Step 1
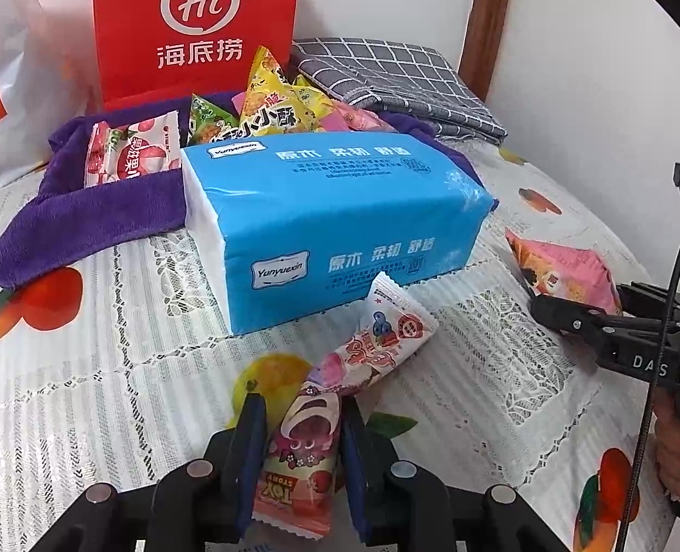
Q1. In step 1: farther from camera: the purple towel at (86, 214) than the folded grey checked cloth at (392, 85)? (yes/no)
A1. No.

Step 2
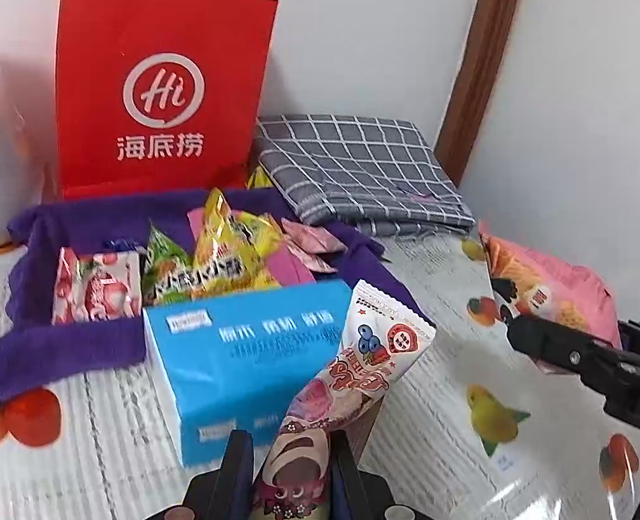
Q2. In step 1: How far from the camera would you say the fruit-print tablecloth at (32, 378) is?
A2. Relative to the camera, the fruit-print tablecloth at (32, 378) sits at a depth of 3.9 inches.

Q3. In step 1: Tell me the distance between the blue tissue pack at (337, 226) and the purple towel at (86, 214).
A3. Straight-line distance, the blue tissue pack at (337, 226) to the purple towel at (86, 214): 5.8 inches.

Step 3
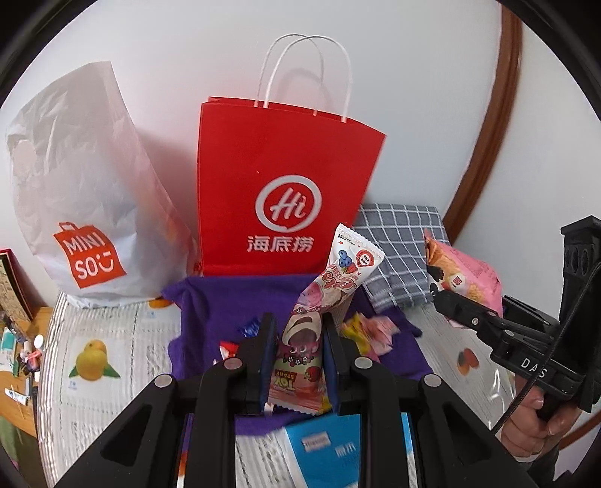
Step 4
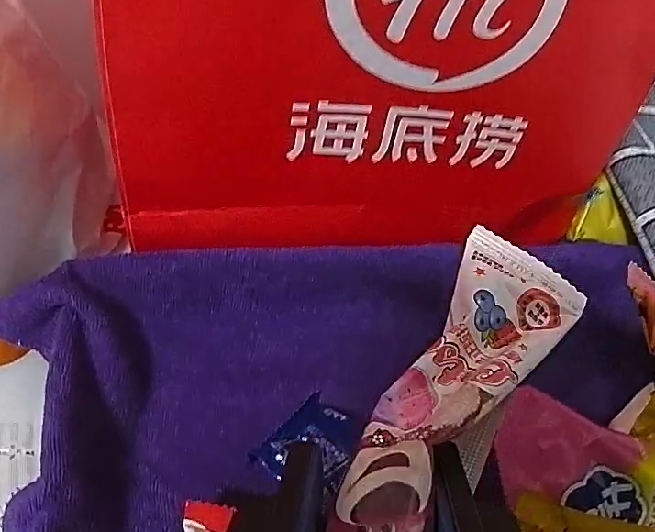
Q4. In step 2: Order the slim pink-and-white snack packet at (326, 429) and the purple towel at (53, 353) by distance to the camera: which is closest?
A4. Of the slim pink-and-white snack packet at (326, 429) and the purple towel at (53, 353), the shallower in depth is the slim pink-and-white snack packet.

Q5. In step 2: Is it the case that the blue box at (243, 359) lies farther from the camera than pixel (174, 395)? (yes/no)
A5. Yes.

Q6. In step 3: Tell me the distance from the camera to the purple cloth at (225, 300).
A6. The range from the camera to the purple cloth at (225, 300) is 13.0 inches.

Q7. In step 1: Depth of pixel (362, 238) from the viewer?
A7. Seen from the camera, pixel (362, 238) lies at a depth of 5.7 inches.

